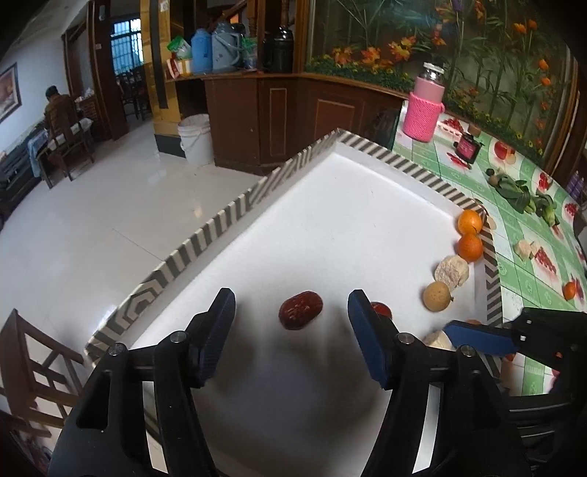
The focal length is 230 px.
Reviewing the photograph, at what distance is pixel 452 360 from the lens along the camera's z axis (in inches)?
2.37

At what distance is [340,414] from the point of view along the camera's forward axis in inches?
4.01

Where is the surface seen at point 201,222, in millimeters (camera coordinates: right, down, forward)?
(-527, -101, 1267)

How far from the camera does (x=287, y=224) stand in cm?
19.1

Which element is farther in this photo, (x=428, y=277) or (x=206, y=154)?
(x=206, y=154)

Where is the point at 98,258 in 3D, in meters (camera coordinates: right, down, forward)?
(-1.197, 0.118, 1.029)

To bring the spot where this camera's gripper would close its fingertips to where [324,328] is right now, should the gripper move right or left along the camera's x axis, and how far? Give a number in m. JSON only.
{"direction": "right", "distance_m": 0.022}

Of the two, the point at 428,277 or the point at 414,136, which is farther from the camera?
the point at 414,136

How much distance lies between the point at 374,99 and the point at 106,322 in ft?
4.566

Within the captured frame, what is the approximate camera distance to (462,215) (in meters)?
0.214

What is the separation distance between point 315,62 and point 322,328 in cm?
146.4

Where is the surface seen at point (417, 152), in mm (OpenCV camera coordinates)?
(250, -173, 374)

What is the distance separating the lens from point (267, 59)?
104.1 cm

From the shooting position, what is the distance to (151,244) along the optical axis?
113.7 centimetres

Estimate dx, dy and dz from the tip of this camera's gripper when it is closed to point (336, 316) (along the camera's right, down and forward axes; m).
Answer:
(0.031, 0.017, 0.014)

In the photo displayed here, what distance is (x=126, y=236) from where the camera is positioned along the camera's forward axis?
116.1 centimetres

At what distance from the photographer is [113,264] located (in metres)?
1.020

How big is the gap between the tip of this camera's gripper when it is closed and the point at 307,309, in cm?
1.3

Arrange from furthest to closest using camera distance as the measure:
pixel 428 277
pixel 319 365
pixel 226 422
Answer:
1. pixel 428 277
2. pixel 319 365
3. pixel 226 422

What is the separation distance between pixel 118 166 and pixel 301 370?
2.550m

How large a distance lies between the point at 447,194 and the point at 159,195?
167.8cm

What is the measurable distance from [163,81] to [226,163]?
3.141 ft

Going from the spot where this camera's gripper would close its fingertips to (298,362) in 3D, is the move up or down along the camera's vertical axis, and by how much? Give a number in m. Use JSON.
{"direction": "down", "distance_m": 0.039}

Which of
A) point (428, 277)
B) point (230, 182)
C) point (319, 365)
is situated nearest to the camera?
point (319, 365)

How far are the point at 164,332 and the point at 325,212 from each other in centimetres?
16.6

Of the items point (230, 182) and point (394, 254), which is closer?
point (394, 254)

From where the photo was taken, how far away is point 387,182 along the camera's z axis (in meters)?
0.261
